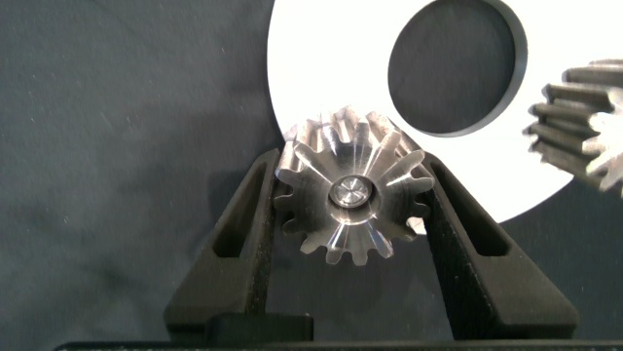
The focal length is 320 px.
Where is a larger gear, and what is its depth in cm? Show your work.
Position in the image: (350, 190)
Endpoints: (280, 161), (424, 214)
Size in the image = √((424 - 280)² + (214 - 161)²) = 153 px
Actual size ≈ 4.8 cm
Distance from the camera = focal length · actual size / size in the image = 320 · 4.8 / 153 = 10.0 cm
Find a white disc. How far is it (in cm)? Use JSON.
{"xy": [321, 67], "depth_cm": 11.7}
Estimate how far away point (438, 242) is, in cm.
9.4
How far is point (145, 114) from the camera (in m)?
0.136
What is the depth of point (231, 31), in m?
0.124
